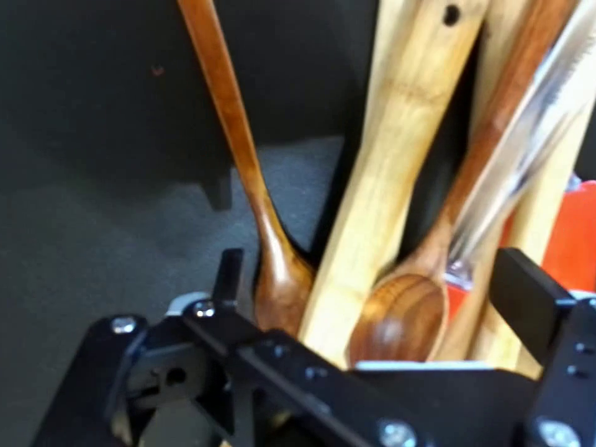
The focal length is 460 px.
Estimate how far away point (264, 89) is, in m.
0.179
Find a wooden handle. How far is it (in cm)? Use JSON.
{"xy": [421, 78], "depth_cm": 16.6}
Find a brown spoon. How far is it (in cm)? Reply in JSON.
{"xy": [286, 277], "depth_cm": 20.3}
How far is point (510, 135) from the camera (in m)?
0.166
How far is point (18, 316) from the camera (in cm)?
19.9
